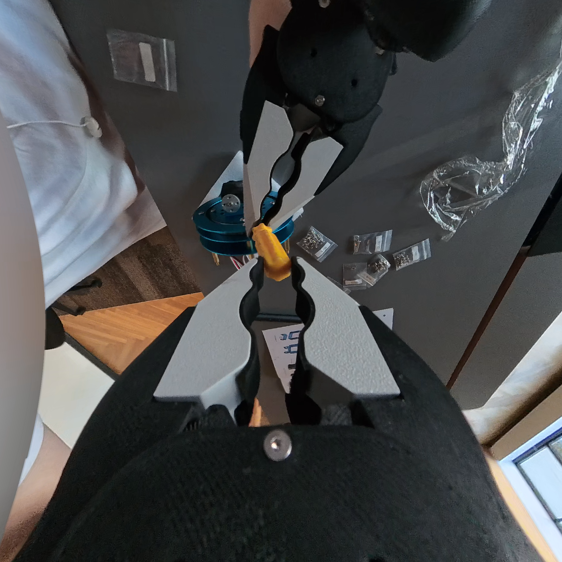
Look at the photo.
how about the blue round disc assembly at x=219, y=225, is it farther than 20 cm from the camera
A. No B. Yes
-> B
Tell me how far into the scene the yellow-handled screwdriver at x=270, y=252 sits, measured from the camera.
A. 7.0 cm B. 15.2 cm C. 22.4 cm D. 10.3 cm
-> B
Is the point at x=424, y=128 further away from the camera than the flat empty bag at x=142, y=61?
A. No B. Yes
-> B
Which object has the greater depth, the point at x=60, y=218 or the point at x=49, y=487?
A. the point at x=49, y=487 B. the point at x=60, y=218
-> B
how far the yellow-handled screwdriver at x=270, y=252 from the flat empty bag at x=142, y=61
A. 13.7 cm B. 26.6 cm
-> B
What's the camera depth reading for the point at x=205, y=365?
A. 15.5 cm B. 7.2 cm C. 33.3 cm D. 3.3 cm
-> B
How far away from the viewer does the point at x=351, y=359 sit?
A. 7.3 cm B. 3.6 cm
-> A
